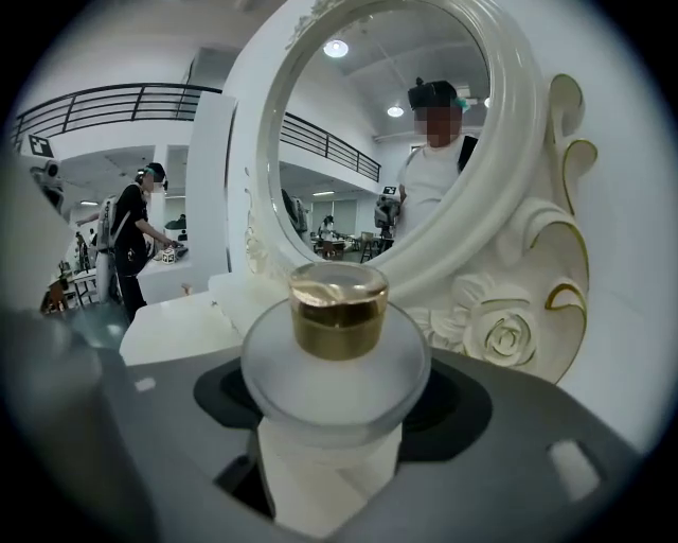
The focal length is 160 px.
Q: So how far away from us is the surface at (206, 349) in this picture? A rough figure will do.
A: ~33 centimeters.
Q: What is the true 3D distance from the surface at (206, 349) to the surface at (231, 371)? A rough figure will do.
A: ~44 centimeters.
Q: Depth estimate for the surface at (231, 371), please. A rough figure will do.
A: ~6 centimeters.
